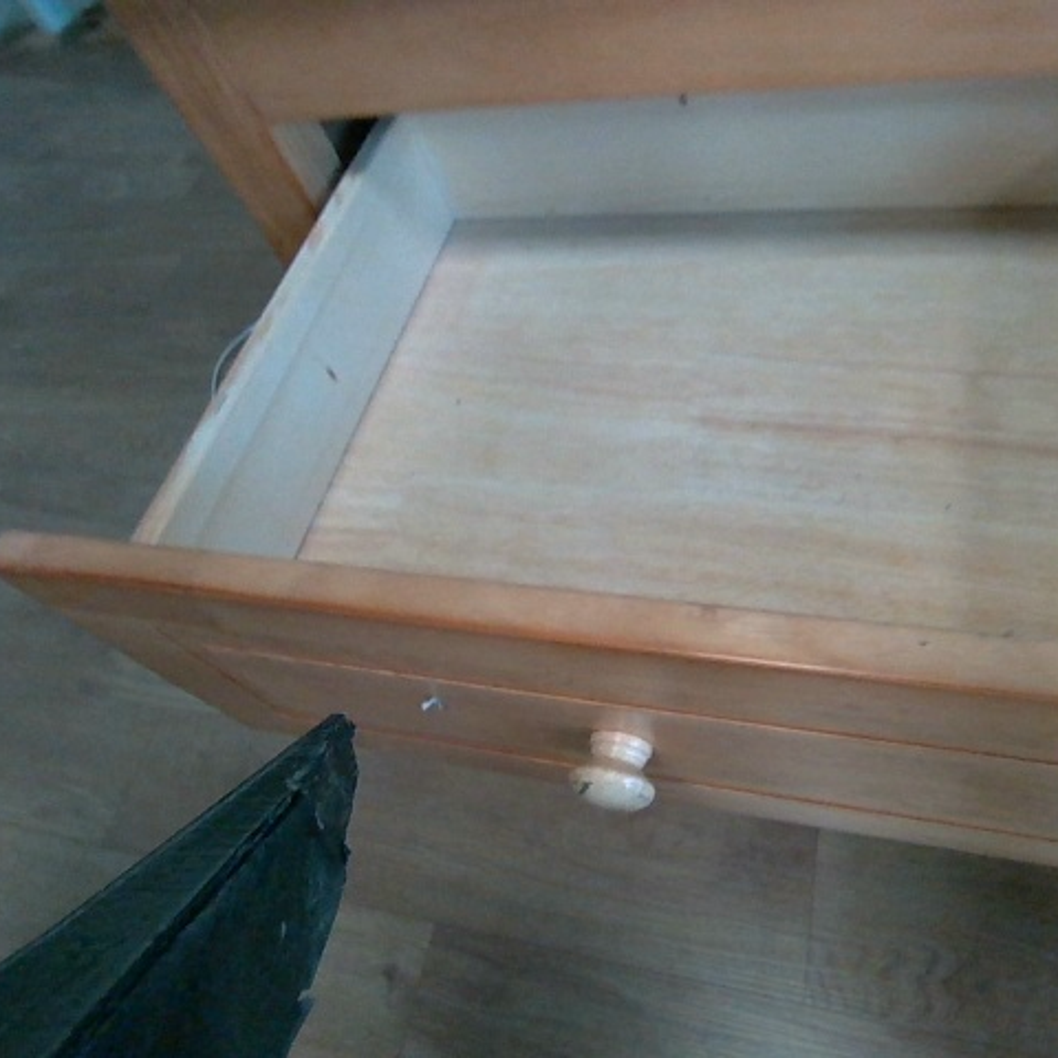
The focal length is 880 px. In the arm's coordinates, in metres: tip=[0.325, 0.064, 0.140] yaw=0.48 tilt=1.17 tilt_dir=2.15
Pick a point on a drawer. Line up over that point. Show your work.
Drawer: at (693, 631)
Spot straight below the gripper: (799, 1007)
Offset right in the picture ≈ -0.011 m
Offset up in the picture ≈ 0.061 m
Picture right, in the arm's axes = (cos(yaw), sin(yaw)) = (cos(0.48), sin(0.48)) = (0.887, 0.462)
Picture up, in the arm's axes = (-sin(yaw), cos(yaw)) = (-0.462, 0.887)
Move = offset right × picture right + offset up × picture up = -0.011 × (0.887, 0.462) + 0.061 × (-0.462, 0.887) = (-0.038, 0.049) m
Target = tip + move = (0.325, 0.064) + (-0.038, 0.049) = (0.287, 0.113) m
Length of the move = √((-0.038)² + 0.049²) = 0.062 m
Lined up before the move (within 0.02 m)? 0.062 ≥ 0.02, so no
